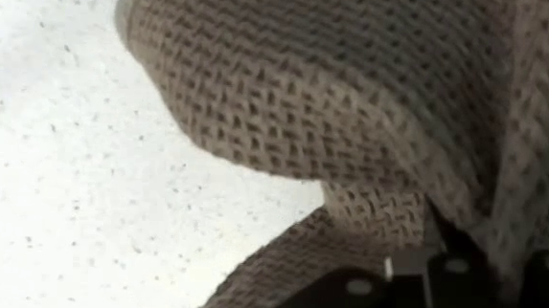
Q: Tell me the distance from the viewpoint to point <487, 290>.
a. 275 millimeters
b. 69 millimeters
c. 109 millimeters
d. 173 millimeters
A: c
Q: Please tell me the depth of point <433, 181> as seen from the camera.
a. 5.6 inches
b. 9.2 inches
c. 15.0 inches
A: a
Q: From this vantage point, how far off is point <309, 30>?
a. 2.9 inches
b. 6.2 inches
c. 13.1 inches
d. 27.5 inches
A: b
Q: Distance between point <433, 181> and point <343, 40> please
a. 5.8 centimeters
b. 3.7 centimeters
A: b
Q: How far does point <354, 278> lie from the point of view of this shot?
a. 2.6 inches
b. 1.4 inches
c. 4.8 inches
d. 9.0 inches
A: c
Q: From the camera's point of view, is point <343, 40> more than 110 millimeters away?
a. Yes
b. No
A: a
